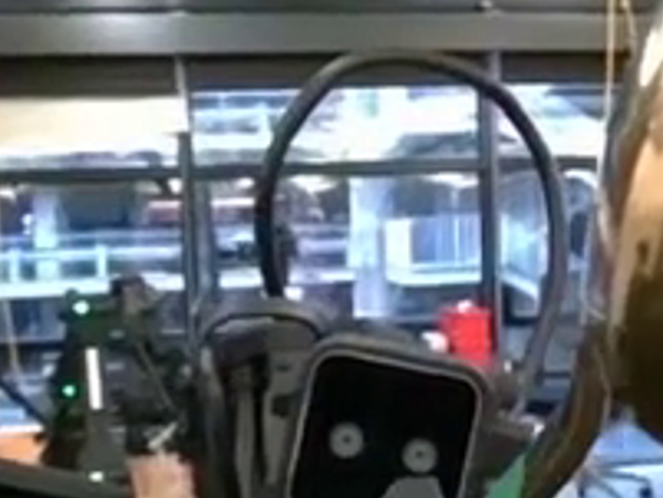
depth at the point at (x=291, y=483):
0.26 m.
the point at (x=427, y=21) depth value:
4.69 m.
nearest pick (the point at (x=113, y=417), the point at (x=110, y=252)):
The point at (x=113, y=417).
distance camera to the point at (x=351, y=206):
4.65 m.
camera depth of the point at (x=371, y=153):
4.68 m.
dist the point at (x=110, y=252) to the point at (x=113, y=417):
2.99 m.
